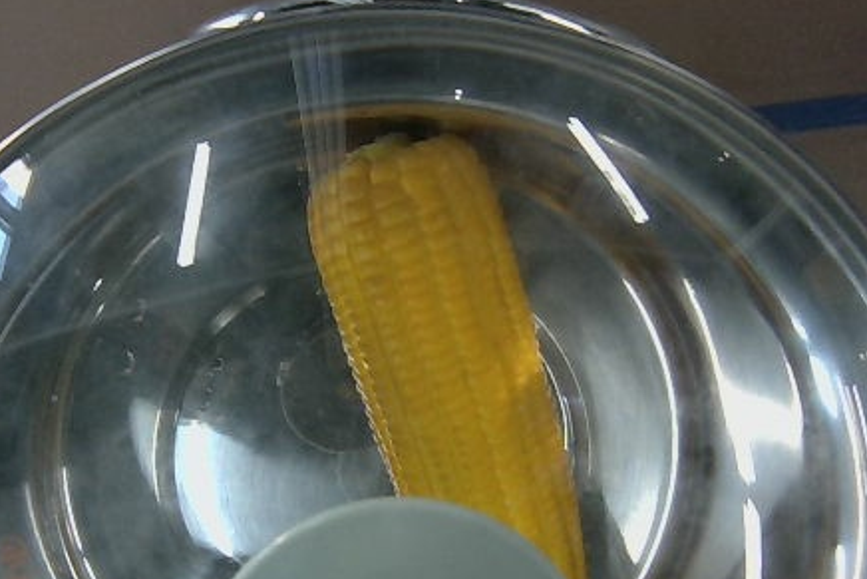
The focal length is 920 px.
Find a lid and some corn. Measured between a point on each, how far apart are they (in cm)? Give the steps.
Lid: at (92, 394), depth ≈ 26.0 cm
Corn: at (410, 239), depth ≈ 21.6 cm
Difference across the image ≈ 9.4 cm
Depth difference = 26.0 - 21.6 = 4.4 cm
Total distance = √(difference across the image² + depth difference²) = √(9.4² + 4.4²) = 10.4 cm
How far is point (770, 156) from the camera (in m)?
0.180
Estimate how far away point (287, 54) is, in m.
0.191
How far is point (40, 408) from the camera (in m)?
0.245
